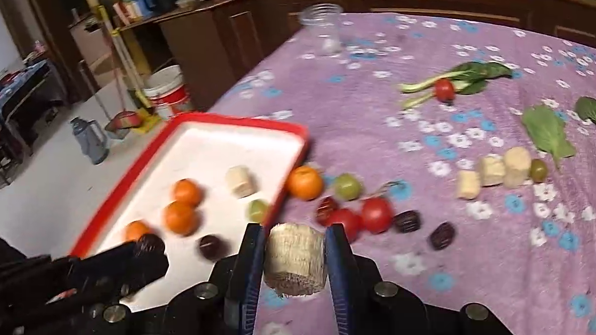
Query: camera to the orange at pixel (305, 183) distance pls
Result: The orange at pixel (305, 183) sits about 0.305 meters away.
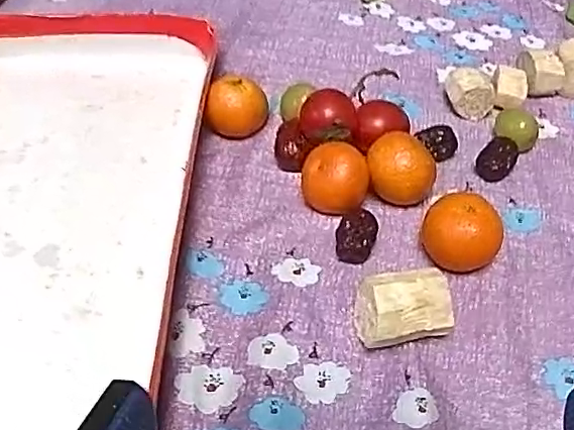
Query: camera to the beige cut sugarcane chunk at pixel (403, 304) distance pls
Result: The beige cut sugarcane chunk at pixel (403, 304) sits about 0.240 meters away.
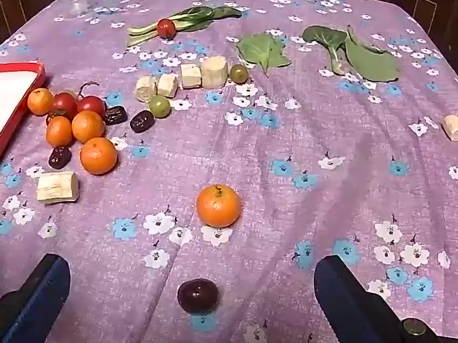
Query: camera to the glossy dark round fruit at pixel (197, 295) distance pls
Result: The glossy dark round fruit at pixel (197, 295) sits about 0.214 meters away.
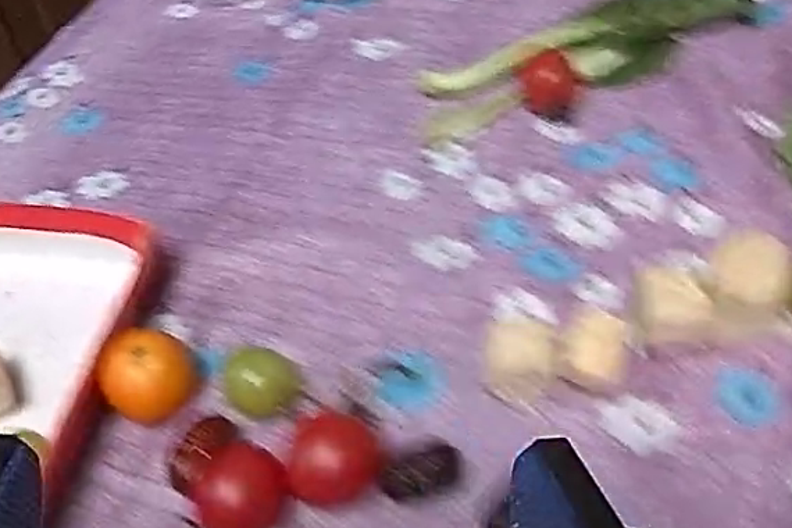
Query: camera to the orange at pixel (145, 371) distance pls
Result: The orange at pixel (145, 371) sits about 0.308 meters away.
